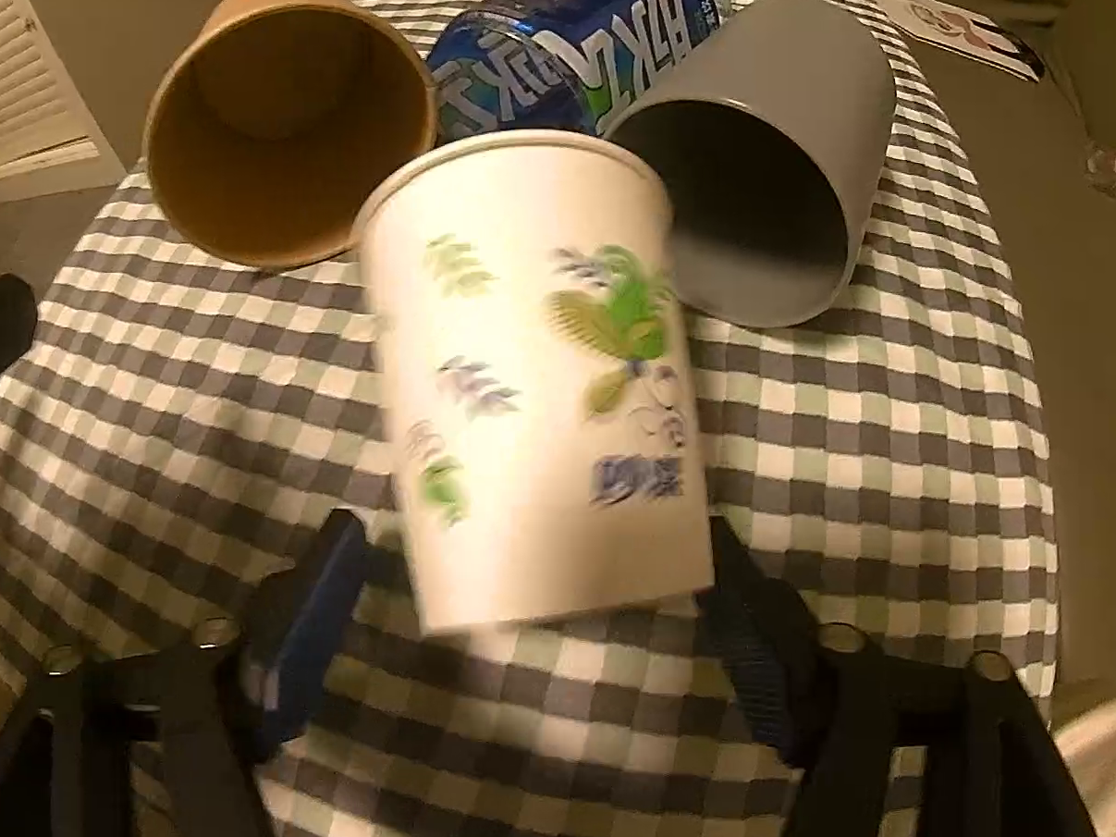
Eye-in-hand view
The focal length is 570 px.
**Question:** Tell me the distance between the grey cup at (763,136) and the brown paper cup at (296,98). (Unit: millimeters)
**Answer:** about 182 mm

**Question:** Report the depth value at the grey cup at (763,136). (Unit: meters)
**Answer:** about 0.176 m

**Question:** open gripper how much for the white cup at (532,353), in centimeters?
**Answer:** about 5.4 cm

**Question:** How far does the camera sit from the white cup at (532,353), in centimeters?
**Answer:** about 8.5 cm

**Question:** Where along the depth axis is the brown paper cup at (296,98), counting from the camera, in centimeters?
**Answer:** about 20.2 cm

